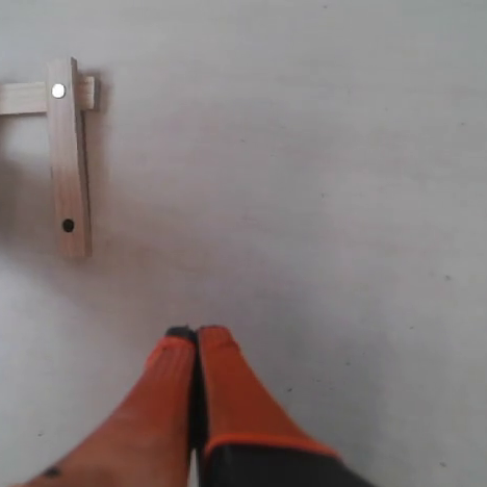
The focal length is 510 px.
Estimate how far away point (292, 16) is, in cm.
26.1
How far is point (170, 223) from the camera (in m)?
0.271
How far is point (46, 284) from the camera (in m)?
0.290
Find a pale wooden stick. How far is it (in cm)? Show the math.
Pixel: (63, 114)
Edge pixels: (59, 59), (76, 256)
Size in the image = sqrt((76 - 59)^2 + (256 - 59)^2) = 198 px
Actual size ≈ 10.8 cm
Distance = focal length * actual size / size in the image = 510 * 10.8 / 198 = 27.8 cm
